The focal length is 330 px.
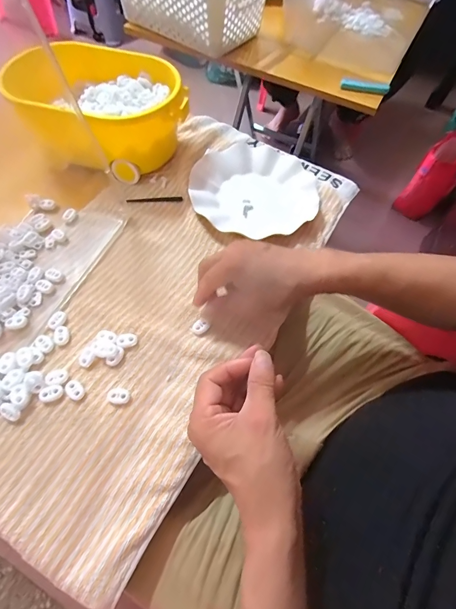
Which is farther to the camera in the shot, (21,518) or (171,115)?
(171,115)

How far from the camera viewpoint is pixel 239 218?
1.534 ft

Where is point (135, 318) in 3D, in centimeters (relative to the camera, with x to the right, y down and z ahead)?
(-10.9, 1.6, 38.8)

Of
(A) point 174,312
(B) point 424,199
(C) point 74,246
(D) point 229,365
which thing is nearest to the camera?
(D) point 229,365

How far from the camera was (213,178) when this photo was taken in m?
0.497

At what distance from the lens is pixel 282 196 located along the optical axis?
0.487m

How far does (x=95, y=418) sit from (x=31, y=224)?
28.0 centimetres

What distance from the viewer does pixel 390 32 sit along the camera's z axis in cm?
81.0

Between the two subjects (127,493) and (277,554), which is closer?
(277,554)

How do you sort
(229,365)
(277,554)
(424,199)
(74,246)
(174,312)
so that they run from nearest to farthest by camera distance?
(277,554), (229,365), (174,312), (74,246), (424,199)

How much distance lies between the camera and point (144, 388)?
0.348 metres

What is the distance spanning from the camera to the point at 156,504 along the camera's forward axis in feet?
0.977

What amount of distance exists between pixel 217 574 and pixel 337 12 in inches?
44.57

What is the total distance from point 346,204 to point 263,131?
94.6 centimetres

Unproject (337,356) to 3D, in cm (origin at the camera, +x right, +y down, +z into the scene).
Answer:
(14.3, 6.8, 42.2)

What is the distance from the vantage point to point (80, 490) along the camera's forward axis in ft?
0.999

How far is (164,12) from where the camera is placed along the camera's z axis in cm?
67.9

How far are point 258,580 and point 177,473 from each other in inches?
4.65

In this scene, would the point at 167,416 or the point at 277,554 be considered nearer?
the point at 277,554

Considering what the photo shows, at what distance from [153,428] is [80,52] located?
55.2 centimetres

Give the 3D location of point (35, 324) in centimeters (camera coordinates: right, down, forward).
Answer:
(-21.9, 2.3, 37.5)

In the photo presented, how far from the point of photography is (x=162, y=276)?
0.422 meters

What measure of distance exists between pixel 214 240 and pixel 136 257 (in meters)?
0.105
